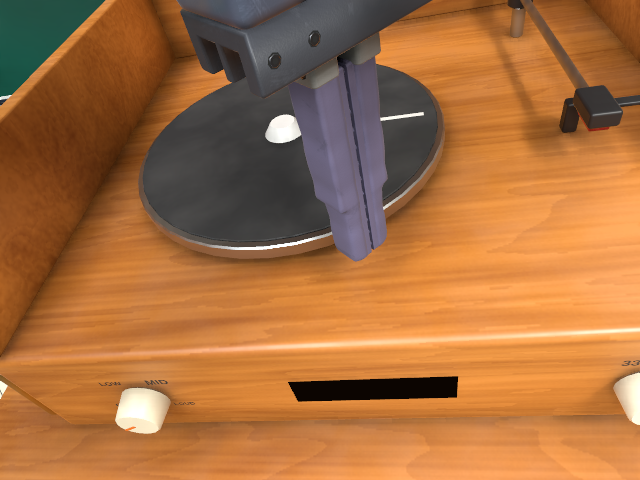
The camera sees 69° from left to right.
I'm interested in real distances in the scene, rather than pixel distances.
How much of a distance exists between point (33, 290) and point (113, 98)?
200 millimetres

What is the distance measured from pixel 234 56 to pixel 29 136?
25.6 cm

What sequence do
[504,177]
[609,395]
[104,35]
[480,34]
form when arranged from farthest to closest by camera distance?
[480,34]
[104,35]
[504,177]
[609,395]

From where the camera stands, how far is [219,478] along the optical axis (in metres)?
0.31

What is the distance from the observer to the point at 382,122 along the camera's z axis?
35.8cm

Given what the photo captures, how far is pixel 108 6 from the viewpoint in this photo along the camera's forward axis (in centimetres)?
43.5

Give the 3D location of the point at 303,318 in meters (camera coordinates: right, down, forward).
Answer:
(-0.009, 0.045, 0.266)

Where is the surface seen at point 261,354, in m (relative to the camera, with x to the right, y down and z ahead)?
(-0.033, 0.064, 0.259)

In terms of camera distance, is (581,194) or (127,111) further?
(127,111)

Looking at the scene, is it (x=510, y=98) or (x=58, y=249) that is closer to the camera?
(x=58, y=249)

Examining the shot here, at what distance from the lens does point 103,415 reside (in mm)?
338

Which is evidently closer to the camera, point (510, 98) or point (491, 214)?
point (491, 214)

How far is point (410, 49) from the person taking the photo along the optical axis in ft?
1.53

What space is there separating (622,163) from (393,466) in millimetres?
247

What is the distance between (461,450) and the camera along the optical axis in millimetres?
295

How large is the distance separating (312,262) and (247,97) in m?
0.21

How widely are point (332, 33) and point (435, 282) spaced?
16.5 cm

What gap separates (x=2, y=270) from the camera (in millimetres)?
294

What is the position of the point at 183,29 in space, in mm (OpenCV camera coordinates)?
(-158, -244, 535)

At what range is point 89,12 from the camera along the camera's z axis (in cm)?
56.1

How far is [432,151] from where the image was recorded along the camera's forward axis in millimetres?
325

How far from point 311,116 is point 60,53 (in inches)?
11.89

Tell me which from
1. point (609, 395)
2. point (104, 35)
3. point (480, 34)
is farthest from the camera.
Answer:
point (480, 34)
